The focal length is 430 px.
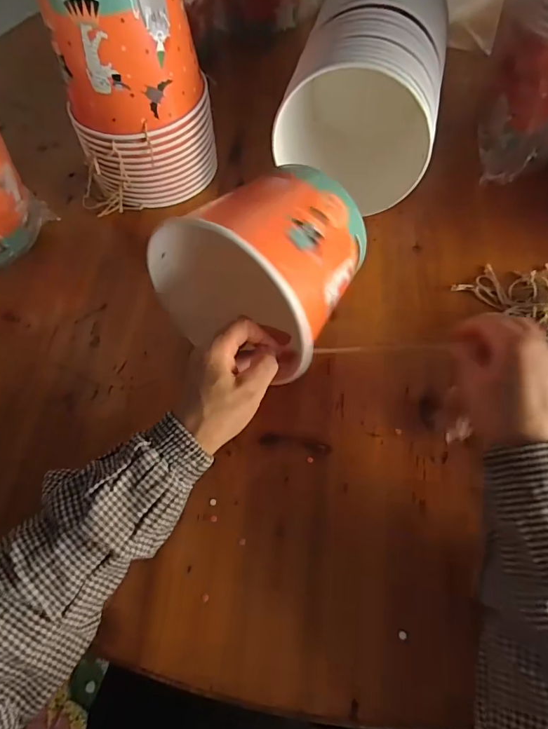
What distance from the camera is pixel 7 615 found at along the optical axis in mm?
270

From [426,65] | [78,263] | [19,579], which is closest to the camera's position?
[19,579]

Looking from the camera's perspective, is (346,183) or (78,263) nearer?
(78,263)

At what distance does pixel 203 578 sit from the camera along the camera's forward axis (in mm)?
337

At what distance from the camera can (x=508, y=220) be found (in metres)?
0.523

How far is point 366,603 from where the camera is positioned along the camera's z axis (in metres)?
0.326

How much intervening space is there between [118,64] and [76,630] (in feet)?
1.606

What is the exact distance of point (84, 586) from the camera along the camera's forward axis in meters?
0.291

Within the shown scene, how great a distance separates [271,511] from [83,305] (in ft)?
1.001

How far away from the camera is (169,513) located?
0.305 m

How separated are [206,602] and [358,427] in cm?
19.2

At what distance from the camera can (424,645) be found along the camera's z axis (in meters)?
0.317

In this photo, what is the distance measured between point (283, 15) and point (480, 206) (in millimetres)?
507

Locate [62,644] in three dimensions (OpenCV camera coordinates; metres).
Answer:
(-0.146, 0.193, 0.289)

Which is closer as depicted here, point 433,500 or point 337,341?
point 433,500

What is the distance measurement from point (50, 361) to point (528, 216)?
1.839ft

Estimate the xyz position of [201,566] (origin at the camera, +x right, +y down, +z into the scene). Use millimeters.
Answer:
(-58, 161, 341)

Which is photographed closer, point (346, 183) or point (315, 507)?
point (315, 507)

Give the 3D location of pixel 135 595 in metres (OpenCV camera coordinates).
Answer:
(-0.108, 0.180, 0.330)

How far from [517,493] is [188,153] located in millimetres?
482

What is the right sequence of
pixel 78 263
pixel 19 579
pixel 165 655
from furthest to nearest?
pixel 78 263, pixel 165 655, pixel 19 579

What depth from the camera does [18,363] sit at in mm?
443

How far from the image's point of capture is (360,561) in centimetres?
34.1
